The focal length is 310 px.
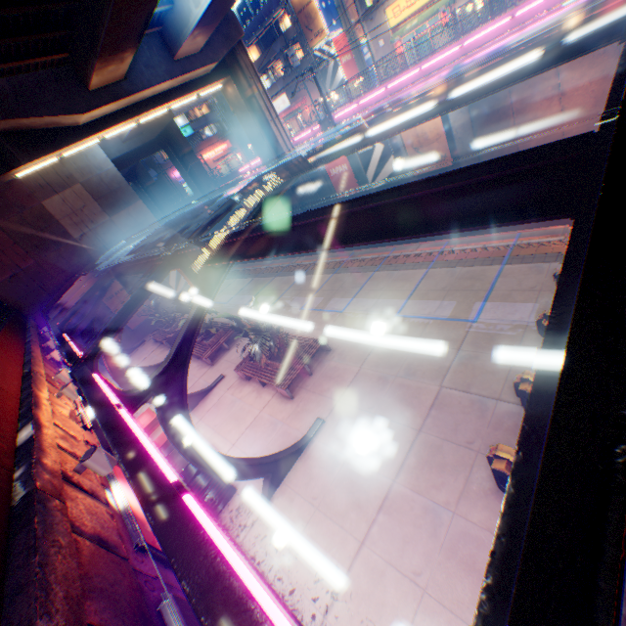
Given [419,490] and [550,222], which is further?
[550,222]

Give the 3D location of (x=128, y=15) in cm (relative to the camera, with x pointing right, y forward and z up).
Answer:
(-710, 1205, 1147)

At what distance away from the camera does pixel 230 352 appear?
1725 centimetres

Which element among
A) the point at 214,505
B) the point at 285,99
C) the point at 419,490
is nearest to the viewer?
the point at 419,490

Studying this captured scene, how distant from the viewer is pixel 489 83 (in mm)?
4199

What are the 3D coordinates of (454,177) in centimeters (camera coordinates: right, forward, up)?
(112, 249, 108)

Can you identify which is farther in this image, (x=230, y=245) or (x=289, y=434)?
(x=289, y=434)

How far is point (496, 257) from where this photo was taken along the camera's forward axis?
1257cm

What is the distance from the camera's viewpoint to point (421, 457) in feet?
25.8

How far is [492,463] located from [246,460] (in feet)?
19.2

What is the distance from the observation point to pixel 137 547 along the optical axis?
3.98 metres

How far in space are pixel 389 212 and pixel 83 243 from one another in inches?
1122

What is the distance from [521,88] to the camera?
15.6 metres

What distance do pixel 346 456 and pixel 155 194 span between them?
153 ft

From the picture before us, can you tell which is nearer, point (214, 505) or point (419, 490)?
point (419, 490)

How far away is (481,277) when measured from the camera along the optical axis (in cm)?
1203

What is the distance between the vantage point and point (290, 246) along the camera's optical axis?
446 centimetres

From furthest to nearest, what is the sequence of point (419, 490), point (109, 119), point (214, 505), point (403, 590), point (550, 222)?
point (109, 119)
point (550, 222)
point (214, 505)
point (419, 490)
point (403, 590)

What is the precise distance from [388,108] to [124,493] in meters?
10.6

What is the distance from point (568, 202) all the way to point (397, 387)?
27.5 feet

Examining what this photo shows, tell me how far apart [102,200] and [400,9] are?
28.2 m

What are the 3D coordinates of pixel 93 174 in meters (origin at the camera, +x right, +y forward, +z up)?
(-17.14, 24.44, 10.81)

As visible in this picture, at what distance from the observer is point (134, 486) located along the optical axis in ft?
8.04
